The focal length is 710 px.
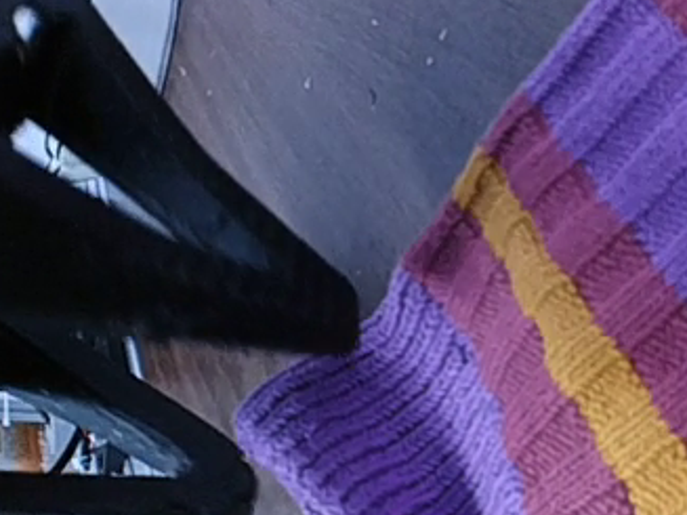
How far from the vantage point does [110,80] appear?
0.102 meters

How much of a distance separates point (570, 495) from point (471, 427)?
0.075ft

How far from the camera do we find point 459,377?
0.337 ft

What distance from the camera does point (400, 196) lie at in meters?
0.134

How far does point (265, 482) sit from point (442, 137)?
0.344ft

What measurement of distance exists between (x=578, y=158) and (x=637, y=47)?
16mm

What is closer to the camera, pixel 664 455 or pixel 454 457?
pixel 664 455

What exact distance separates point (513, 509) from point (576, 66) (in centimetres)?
5.8

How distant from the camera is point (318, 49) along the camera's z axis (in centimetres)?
17.7

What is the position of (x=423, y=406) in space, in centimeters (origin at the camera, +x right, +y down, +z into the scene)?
(1.2, 2.3, 10.6)

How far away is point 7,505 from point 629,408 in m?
0.090

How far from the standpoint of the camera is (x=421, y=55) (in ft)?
0.438

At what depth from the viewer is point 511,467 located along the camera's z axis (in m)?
0.087

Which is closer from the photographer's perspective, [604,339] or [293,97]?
[604,339]

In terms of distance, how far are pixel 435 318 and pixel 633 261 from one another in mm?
38

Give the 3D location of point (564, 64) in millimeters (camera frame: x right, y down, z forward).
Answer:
(28, -26, 88)

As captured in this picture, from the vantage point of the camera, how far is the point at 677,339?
0.069m

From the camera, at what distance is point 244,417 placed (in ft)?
0.357

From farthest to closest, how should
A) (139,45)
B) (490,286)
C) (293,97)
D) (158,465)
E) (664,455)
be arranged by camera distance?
1. (139,45)
2. (293,97)
3. (158,465)
4. (490,286)
5. (664,455)

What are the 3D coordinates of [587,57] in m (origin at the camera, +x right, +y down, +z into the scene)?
(0.031, -0.026, 0.085)

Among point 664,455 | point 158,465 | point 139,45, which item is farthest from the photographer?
point 139,45

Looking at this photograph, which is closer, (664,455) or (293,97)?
(664,455)

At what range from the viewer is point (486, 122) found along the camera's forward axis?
113mm
